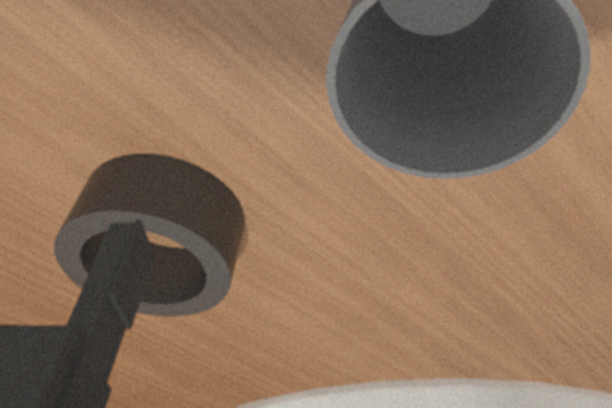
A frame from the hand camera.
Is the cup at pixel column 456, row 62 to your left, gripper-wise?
No

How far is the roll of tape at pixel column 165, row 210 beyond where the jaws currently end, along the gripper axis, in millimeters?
133

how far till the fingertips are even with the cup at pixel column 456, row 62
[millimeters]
144

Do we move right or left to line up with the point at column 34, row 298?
left

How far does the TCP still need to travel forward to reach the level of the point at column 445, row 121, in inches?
4.3

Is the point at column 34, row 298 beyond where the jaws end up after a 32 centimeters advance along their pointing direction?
No

